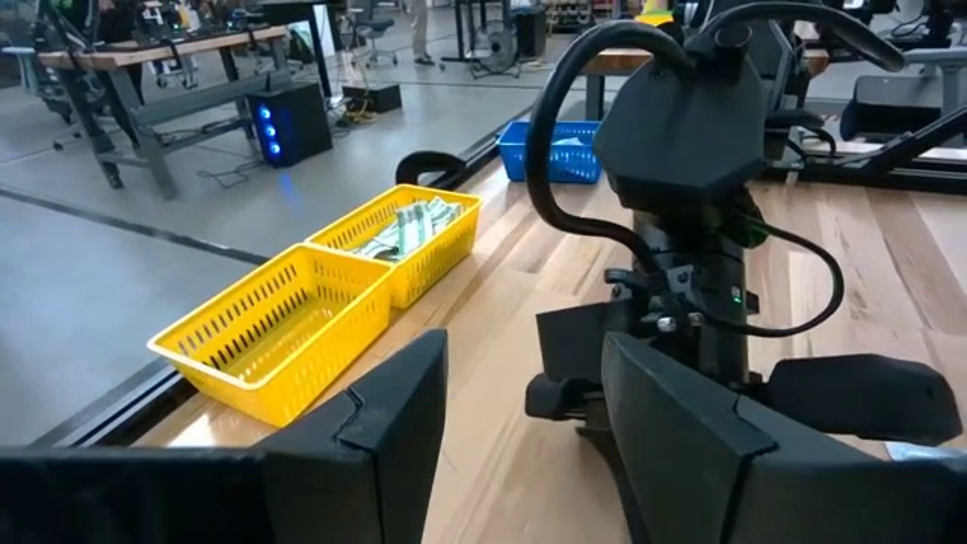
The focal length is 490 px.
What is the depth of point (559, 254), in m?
0.524
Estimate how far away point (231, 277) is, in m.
2.201
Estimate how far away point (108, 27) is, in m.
2.796
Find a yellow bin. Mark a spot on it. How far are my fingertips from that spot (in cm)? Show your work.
Where the fingertips would meet: at (532, 362), depth: about 11.0 cm
Yellow bin: at (269, 340), depth: about 42.0 cm
Forward = object depth - fingertip depth = 42.0 - 11.0 = 31.0 cm
Right of the fingertips: about -19.6 cm
Down from the fingertips: about 3.6 cm
Straight-line distance = sqrt(forward^2 + right^2 + down^2) = sqrt(31.0^2 + (-19.6)^2 + 3.6^2) = 36.9 cm
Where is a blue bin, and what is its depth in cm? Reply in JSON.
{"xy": [576, 166], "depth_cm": 66.9}
